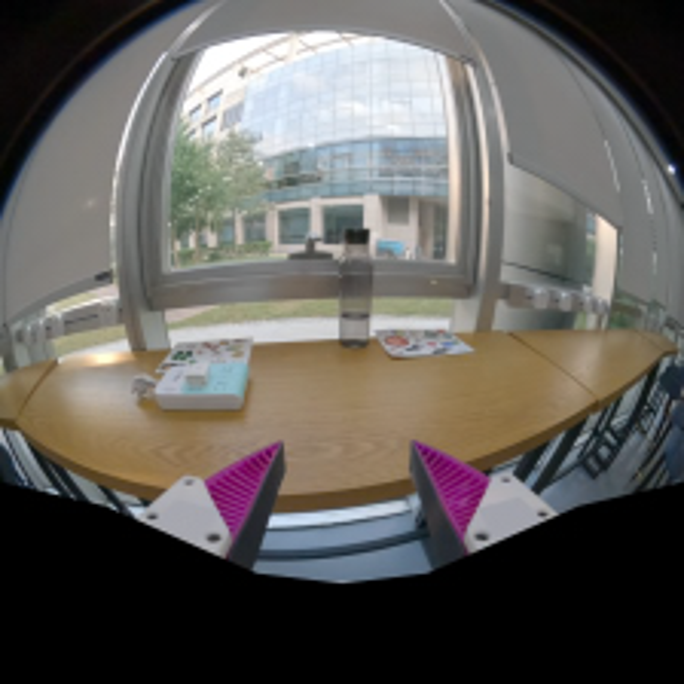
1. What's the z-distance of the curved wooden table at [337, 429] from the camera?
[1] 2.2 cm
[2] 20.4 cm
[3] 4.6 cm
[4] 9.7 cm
[2]
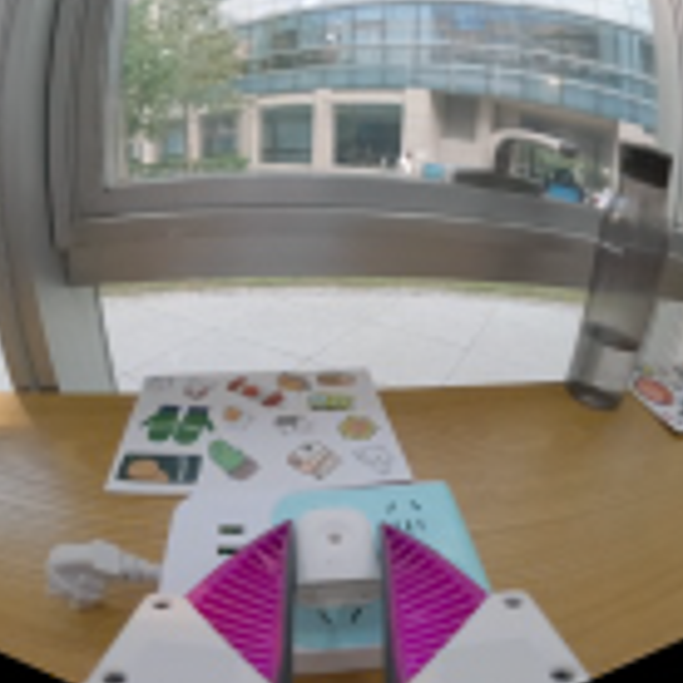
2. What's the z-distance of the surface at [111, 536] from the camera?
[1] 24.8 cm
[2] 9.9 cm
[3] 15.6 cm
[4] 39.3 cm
[1]
